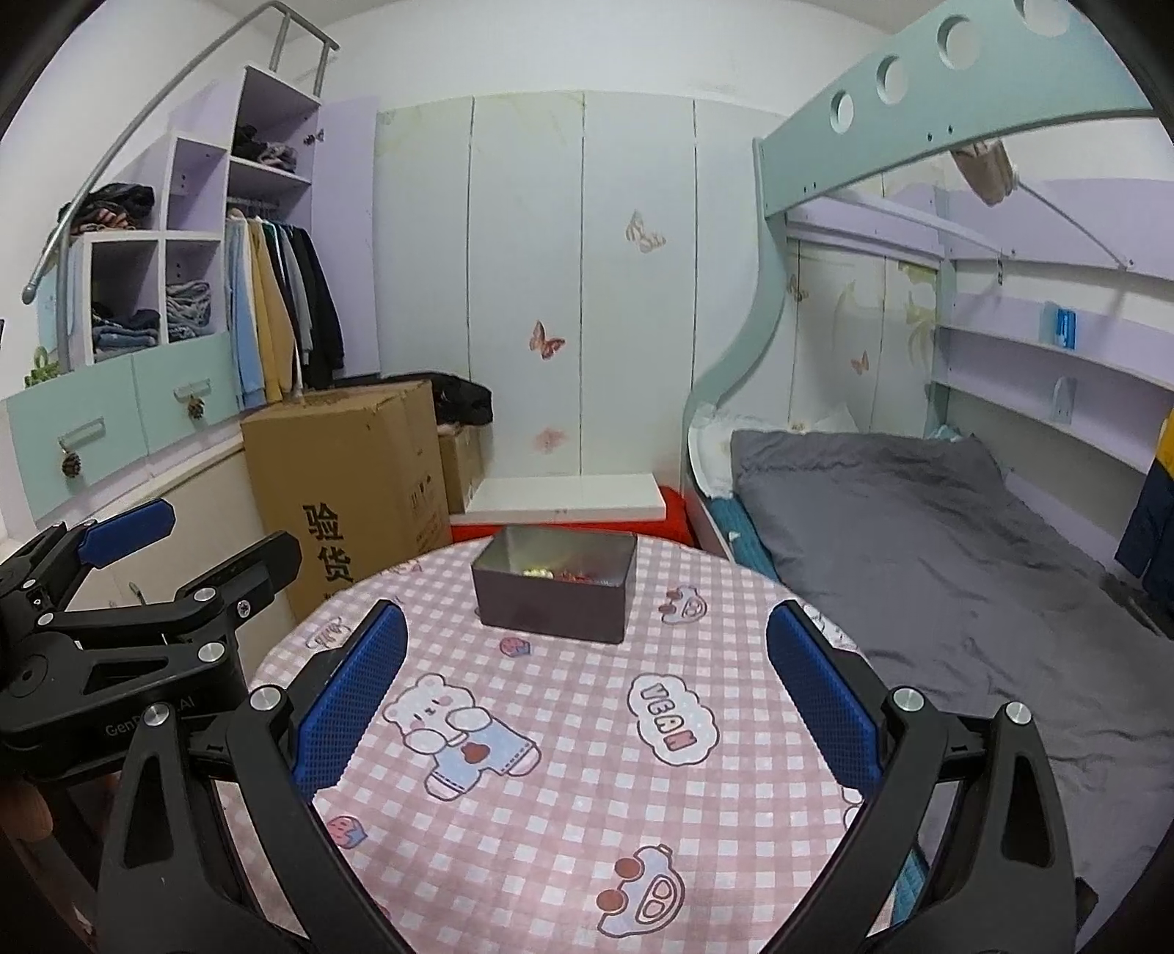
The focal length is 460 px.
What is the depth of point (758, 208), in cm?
131.9
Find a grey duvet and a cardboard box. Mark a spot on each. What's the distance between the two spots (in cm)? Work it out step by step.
Grey duvet: pixel (960, 594), depth ≈ 65.2 cm
Cardboard box: pixel (462, 461), depth ≈ 136.9 cm
Difference in the image plane ≈ 116.1 cm
Depth difference = 136.9 - 65.2 = 71.7 cm
Distance = sqrt(difference in the image plane^2 + depth difference^2) = sqrt(116.1^2 + 71.7^2) = 136.5 cm
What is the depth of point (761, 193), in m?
1.28
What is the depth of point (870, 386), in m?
1.54
